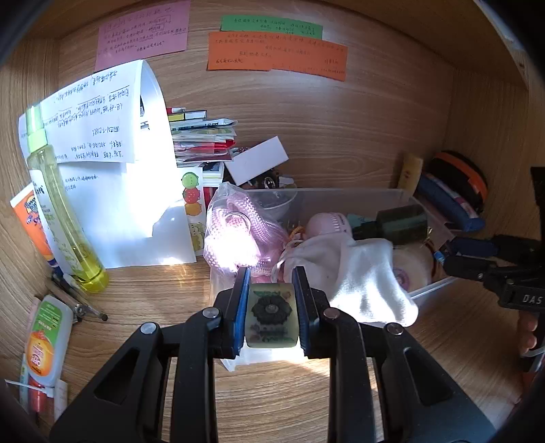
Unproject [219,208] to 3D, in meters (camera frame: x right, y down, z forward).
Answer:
(-0.037, -0.008, 0.141)

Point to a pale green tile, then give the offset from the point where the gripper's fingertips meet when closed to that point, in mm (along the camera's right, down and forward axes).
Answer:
[270, 315], offset (-1, 10, -38)

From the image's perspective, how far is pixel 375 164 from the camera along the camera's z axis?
14.64 inches

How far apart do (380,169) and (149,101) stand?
0.41 meters

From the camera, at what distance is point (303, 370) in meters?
0.14

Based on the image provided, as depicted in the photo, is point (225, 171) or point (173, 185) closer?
point (173, 185)

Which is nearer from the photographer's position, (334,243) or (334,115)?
(334,243)

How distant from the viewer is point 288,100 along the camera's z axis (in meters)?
0.27

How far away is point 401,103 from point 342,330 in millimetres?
420

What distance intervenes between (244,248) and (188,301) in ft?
0.36

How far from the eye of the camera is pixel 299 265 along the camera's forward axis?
14.1 cm

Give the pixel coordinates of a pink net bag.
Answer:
(235, 234)

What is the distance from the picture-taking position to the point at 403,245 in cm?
18.6

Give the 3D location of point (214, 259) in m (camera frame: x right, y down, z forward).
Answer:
(-0.036, 0.024, 0.125)

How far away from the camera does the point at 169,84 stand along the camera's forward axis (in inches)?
8.57

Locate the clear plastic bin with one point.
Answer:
(358, 196)

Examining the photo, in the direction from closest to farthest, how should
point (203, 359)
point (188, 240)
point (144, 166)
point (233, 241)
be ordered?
1. point (203, 359)
2. point (233, 241)
3. point (144, 166)
4. point (188, 240)

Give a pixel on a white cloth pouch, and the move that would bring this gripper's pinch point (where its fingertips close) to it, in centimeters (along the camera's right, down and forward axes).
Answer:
[360, 272], offset (5.1, -0.5, -2.1)

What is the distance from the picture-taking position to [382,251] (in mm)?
126

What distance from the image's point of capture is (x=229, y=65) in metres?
0.22

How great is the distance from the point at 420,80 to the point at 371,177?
0.815 ft
